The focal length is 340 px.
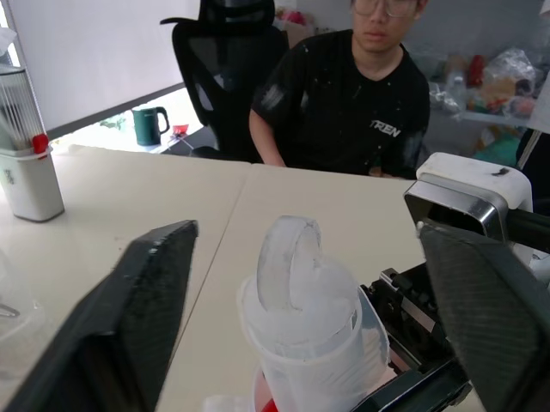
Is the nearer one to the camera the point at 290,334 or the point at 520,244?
the point at 290,334

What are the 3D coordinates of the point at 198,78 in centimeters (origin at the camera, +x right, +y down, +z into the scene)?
(-24.8, -41.3, 107.7)

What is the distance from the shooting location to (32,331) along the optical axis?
0.29 m

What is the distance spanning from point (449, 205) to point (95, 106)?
3.800ft

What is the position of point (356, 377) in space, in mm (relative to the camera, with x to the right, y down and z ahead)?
(28, 58, 115)

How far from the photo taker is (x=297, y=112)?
0.93 m

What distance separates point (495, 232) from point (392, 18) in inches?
31.34

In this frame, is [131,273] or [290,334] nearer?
[131,273]

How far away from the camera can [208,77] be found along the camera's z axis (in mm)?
1103

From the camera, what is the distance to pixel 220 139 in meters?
1.14

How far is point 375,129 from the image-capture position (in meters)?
0.90

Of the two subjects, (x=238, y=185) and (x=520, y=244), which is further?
(x=238, y=185)

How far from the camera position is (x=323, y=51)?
87.3cm

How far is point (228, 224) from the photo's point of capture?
1.578ft

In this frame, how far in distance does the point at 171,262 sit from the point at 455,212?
114 millimetres

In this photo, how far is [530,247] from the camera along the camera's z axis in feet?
0.47

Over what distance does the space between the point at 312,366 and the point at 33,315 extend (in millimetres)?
311

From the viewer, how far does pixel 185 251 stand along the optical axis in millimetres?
91

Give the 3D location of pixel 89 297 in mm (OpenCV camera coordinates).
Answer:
(-35, 17, 64)

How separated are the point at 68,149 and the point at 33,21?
1.378ft

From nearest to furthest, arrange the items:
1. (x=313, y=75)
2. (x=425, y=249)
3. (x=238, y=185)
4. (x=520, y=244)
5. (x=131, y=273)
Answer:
(x=131, y=273) → (x=425, y=249) → (x=520, y=244) → (x=238, y=185) → (x=313, y=75)

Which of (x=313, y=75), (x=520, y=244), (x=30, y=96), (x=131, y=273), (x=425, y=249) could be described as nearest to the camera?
(x=131, y=273)

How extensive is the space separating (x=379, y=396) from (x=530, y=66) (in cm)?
167.2
